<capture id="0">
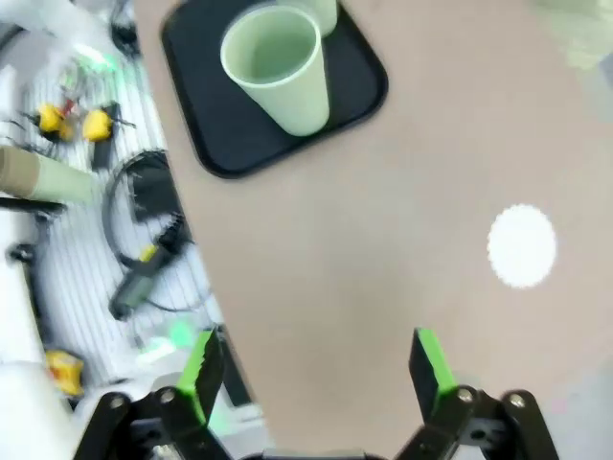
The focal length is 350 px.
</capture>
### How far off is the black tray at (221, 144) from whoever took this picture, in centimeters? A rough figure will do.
43

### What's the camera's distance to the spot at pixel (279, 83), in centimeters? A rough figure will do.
26

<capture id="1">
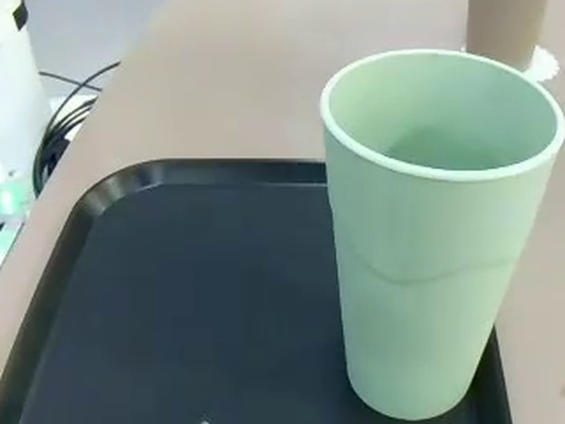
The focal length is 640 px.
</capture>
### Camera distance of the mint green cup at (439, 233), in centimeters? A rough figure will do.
20

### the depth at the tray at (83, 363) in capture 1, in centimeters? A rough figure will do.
34

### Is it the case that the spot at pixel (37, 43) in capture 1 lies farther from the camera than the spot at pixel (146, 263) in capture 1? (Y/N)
Y.

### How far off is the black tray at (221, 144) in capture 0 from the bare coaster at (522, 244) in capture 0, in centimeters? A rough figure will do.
40

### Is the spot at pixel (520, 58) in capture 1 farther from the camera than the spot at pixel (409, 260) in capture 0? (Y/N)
Y.

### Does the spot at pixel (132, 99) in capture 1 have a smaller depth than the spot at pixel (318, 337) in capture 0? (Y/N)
N.

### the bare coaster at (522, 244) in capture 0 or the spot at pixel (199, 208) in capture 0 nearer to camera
bare coaster at (522, 244) in capture 0

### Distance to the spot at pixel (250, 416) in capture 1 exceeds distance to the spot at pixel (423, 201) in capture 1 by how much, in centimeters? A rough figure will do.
11

